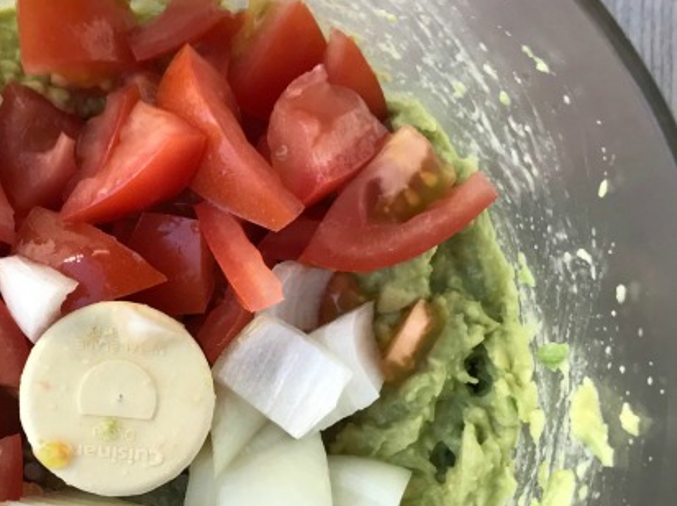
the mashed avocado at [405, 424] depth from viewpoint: 41.2 centimeters
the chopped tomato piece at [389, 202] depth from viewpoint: 40.9 centimeters
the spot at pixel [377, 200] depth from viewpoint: 41.0 centimeters
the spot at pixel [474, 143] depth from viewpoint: 42.6 centimeters
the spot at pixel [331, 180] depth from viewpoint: 40.9 centimeters
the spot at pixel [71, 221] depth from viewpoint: 41.3 centimeters
